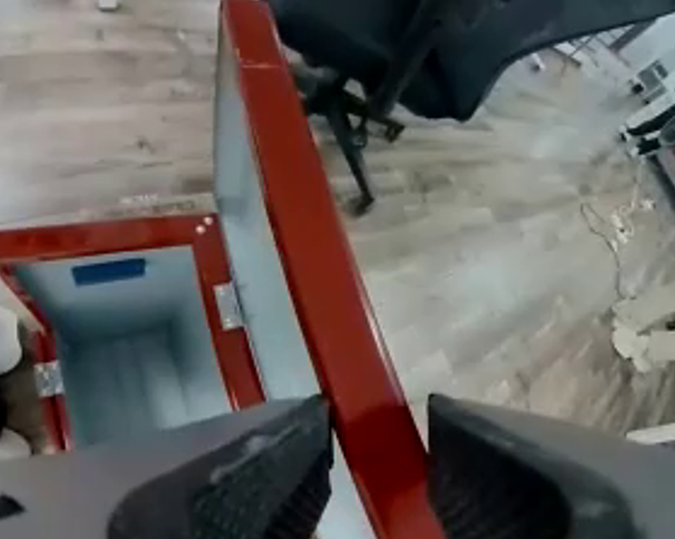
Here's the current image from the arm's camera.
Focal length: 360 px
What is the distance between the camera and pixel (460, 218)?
51.5 in.
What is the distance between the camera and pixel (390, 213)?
45.1 in.
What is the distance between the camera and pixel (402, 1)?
32.1 in.
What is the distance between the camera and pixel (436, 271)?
45.1 in.
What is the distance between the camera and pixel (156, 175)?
32.8 in.
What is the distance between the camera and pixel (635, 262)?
81.5 in.
